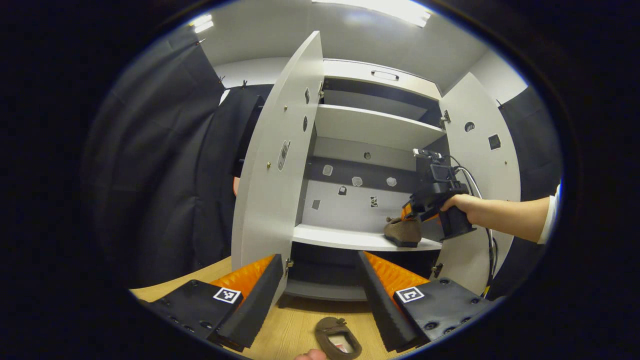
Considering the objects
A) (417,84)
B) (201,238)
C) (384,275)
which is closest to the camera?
(384,275)

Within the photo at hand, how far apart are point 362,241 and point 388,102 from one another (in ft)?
2.13

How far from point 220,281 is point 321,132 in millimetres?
729

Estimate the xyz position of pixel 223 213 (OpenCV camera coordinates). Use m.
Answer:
(-0.599, 0.215, 0.857)

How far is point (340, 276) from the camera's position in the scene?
19.68 inches

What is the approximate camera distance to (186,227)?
63.6cm

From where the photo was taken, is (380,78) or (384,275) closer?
(384,275)

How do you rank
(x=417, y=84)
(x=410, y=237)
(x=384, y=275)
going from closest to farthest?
(x=384, y=275) < (x=410, y=237) < (x=417, y=84)

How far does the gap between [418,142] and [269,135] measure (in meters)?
0.67

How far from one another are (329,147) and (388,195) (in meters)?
0.38

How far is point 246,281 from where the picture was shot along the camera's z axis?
0.289 ft

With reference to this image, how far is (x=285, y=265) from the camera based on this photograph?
0.34 m

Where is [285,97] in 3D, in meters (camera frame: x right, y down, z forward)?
(-0.049, -0.138, 0.195)

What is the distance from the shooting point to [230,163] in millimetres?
898

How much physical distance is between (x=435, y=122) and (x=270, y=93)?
25.79 inches

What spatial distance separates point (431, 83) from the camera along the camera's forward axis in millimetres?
437

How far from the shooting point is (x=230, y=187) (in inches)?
34.71

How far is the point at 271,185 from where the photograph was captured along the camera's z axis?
0.694ft

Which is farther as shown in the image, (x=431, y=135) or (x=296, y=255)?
(x=296, y=255)

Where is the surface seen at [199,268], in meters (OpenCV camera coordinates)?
(-0.782, 0.636, 0.671)

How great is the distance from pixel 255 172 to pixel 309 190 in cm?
57.1

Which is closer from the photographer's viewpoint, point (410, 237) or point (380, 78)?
point (410, 237)

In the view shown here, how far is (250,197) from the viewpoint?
0.512 feet
